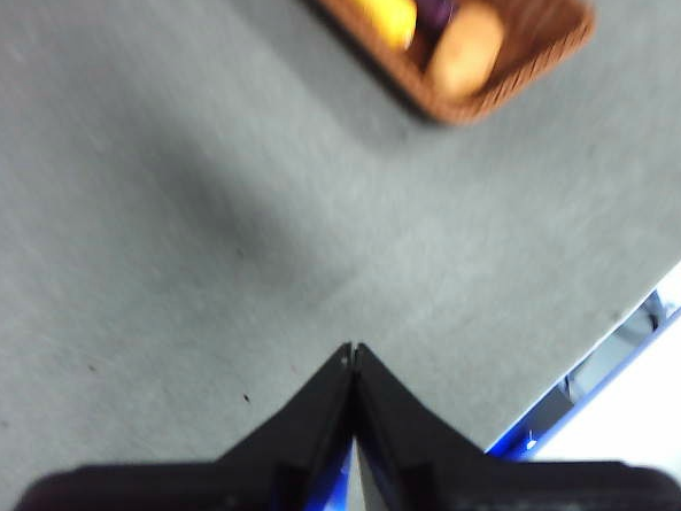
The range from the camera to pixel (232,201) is 48cm.
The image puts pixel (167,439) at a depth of 41cm.
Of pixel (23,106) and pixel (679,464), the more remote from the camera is pixel (23,106).
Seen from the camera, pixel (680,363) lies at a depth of 44cm.
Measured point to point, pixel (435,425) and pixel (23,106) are 55cm apart.
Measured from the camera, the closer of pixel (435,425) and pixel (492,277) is pixel (435,425).
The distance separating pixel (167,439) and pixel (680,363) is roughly 43cm.
